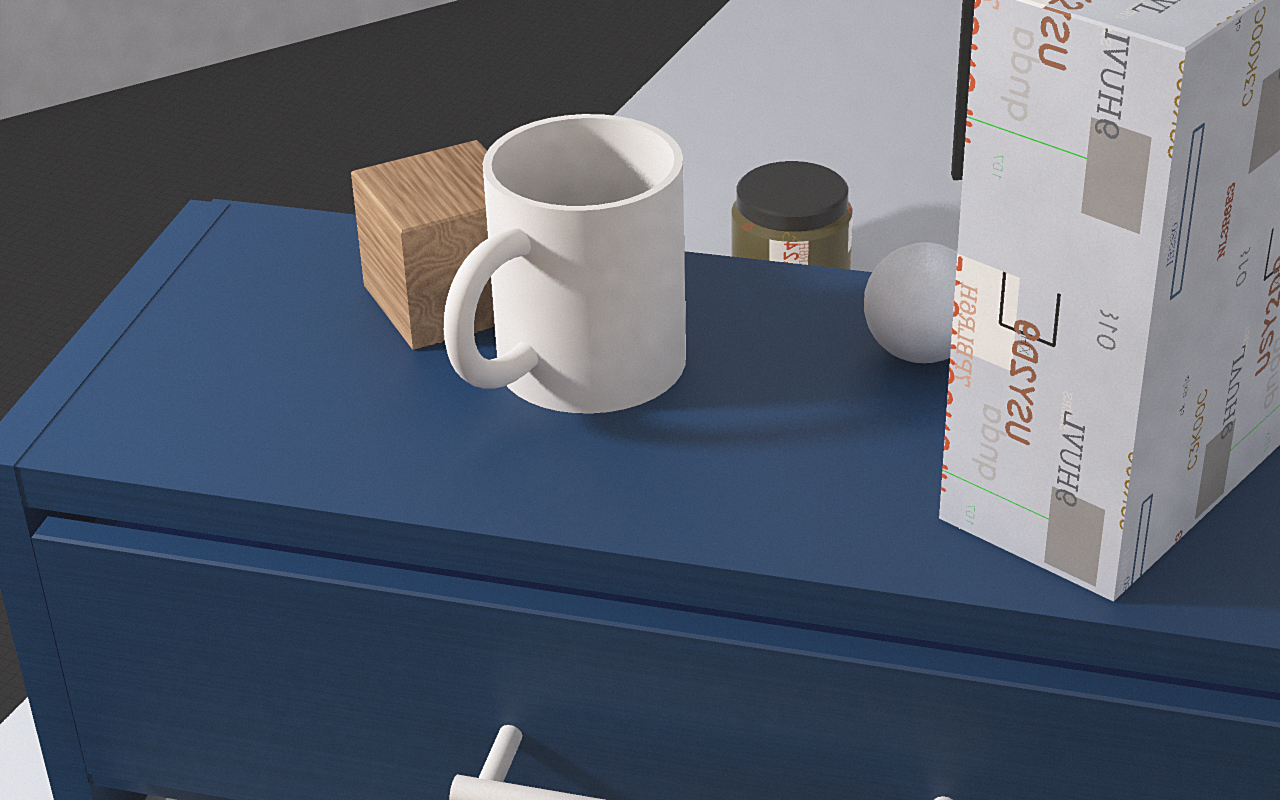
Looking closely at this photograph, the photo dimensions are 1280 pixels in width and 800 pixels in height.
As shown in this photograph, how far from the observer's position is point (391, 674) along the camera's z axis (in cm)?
72.7

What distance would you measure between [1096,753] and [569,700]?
0.562 feet

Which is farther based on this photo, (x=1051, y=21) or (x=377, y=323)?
(x=377, y=323)

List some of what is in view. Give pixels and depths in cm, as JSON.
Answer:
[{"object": "ball", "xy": [913, 302], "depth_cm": 74.4}, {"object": "block", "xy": [422, 236], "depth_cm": 76.2}]

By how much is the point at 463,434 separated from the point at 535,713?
0.099m

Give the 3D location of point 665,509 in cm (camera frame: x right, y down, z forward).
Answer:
(0.8, 3.6, 70.5)

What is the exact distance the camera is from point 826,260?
1532 millimetres

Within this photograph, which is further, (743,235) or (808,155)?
(808,155)

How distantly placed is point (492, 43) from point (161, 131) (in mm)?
579

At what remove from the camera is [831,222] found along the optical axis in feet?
4.995

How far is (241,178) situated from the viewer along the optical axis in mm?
3232

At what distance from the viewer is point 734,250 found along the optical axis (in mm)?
1557

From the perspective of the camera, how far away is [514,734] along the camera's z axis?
0.724m

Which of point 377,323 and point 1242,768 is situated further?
point 377,323

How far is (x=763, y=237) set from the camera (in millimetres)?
1522

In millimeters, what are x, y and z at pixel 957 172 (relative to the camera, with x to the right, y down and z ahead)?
(226, -162, 1530)

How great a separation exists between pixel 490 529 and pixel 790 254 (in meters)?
0.850

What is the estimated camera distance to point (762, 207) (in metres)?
1.517
